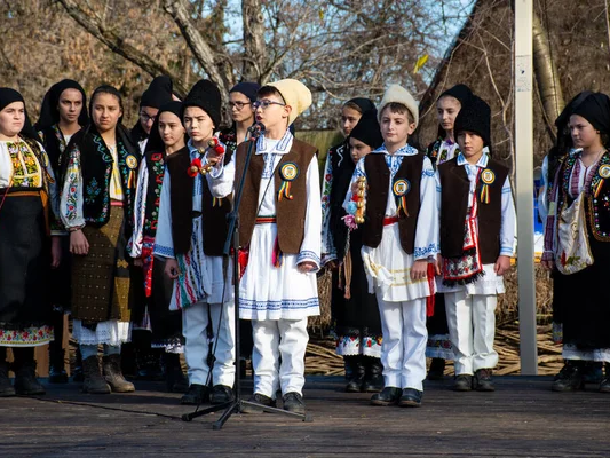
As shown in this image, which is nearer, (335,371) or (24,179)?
(24,179)

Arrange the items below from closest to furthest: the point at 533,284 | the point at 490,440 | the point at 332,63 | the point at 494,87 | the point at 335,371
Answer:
the point at 490,440 → the point at 533,284 → the point at 335,371 → the point at 494,87 → the point at 332,63

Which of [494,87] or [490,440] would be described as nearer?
[490,440]

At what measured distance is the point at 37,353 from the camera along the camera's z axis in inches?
587

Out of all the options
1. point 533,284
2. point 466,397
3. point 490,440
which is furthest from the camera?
point 533,284

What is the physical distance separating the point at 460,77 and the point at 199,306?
1209cm

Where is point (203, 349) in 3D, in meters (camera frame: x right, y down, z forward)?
(-0.57, 0.67, 10.85)

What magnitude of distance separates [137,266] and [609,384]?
2984mm

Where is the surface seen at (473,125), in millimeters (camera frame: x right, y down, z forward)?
(1048, -645, 12182)

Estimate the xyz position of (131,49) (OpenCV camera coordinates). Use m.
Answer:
(-1.92, -1.98, 21.60)

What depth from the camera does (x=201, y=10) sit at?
24.4m

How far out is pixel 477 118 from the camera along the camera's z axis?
1219 cm

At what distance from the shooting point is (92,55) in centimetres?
2876

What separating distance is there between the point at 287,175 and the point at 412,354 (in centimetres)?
128

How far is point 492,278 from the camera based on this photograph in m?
12.1

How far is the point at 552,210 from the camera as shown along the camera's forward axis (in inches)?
487

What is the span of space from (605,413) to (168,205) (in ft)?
8.79

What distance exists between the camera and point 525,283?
13.9m

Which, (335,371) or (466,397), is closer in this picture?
(466,397)

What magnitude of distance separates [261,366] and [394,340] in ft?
3.08

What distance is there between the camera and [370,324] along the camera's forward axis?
12115 mm

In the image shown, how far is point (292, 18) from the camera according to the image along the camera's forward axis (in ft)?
76.7

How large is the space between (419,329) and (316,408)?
71 centimetres
